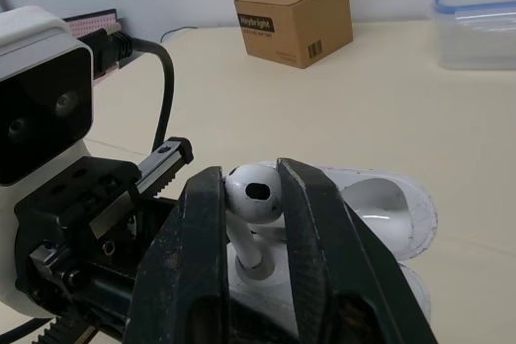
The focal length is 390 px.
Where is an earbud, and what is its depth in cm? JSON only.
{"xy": [253, 185], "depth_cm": 9.3}
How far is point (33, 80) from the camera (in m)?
0.114
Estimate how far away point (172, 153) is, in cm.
17.7
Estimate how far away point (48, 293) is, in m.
0.132
